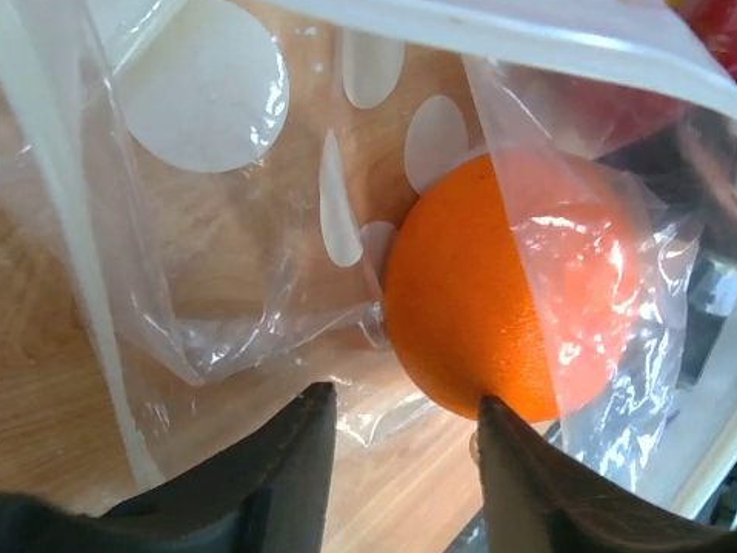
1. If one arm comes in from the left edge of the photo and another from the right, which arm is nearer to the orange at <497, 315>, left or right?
right
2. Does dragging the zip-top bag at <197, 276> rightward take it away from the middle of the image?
no
